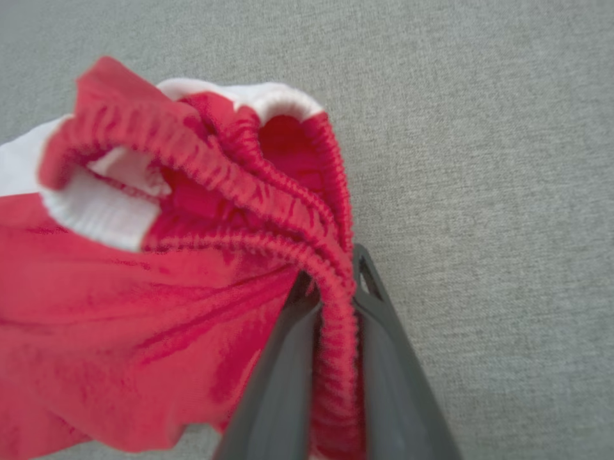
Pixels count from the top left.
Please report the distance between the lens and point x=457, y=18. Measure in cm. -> 14.7 cm
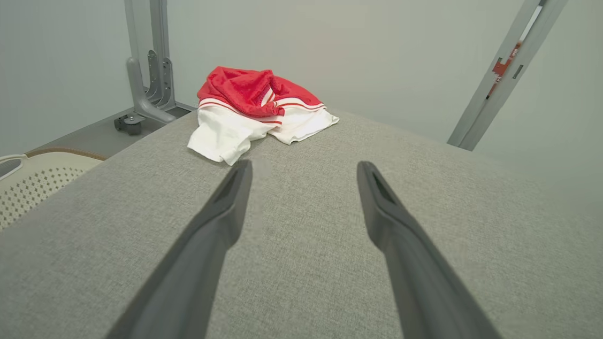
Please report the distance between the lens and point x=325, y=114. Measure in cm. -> 42.4 cm
